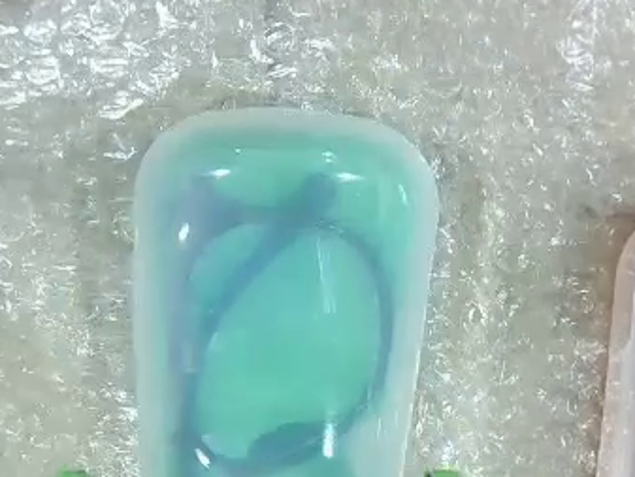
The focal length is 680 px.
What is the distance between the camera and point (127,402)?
17.3 cm
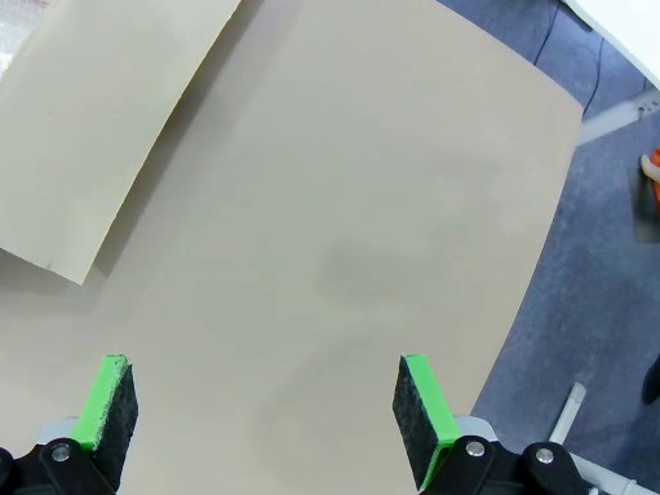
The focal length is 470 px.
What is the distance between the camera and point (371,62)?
40.9 cm
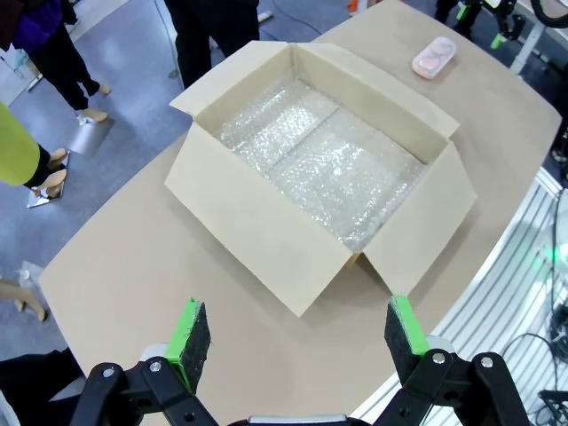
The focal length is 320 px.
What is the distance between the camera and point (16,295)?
126.7 cm
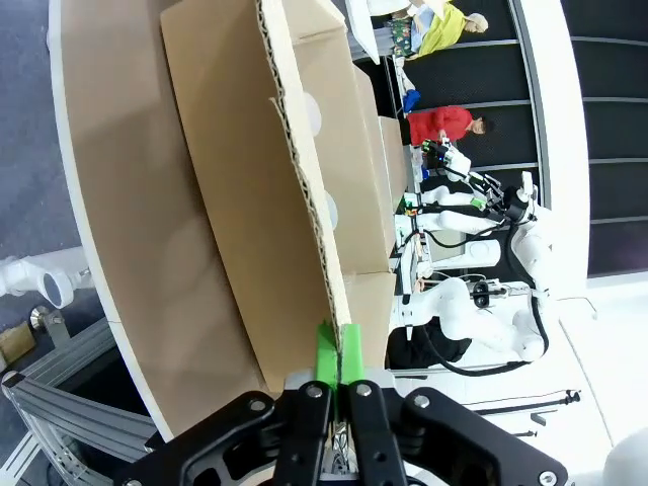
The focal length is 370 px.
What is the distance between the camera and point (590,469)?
206.7 cm
